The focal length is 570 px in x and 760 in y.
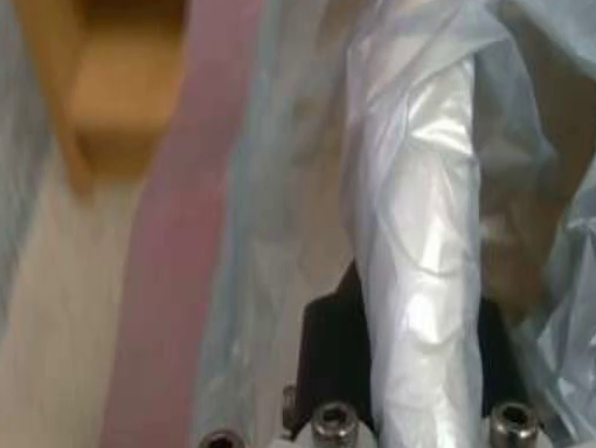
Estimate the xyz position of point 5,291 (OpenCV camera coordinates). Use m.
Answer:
(-0.226, 0.040, 0.458)

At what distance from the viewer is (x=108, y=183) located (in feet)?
1.652

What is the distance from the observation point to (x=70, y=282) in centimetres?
46.1

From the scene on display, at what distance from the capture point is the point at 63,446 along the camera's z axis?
0.398m

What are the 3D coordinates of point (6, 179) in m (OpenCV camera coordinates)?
(-0.249, -0.028, 0.511)

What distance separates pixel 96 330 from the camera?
44.0cm

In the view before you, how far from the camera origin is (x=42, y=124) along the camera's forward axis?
543 mm

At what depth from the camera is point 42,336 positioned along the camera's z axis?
0.439 metres

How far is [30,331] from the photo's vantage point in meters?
0.441

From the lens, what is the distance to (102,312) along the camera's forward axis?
447 mm

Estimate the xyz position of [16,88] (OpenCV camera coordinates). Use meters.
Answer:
(-0.264, -0.095, 0.565)

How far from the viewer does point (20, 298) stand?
45.4 cm
